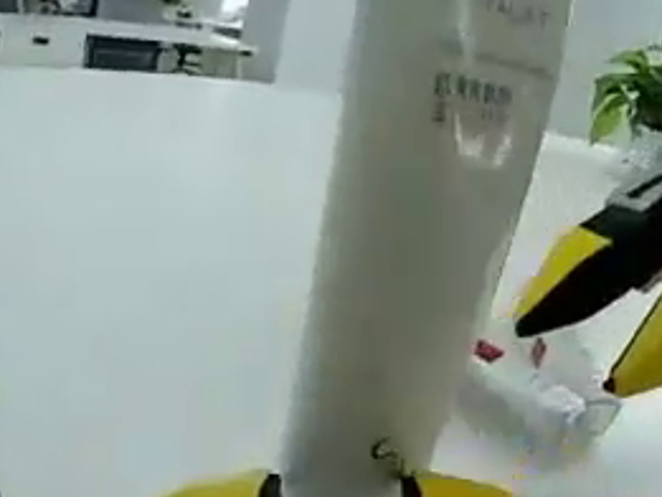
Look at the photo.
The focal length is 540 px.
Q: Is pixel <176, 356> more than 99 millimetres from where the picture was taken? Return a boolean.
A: true
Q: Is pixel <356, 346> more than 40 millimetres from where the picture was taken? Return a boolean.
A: true
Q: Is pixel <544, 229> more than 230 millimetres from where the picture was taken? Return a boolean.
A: true
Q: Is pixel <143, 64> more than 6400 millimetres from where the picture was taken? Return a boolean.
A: false
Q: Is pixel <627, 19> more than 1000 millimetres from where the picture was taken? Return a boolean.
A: true
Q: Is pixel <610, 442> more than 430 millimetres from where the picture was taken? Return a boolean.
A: false
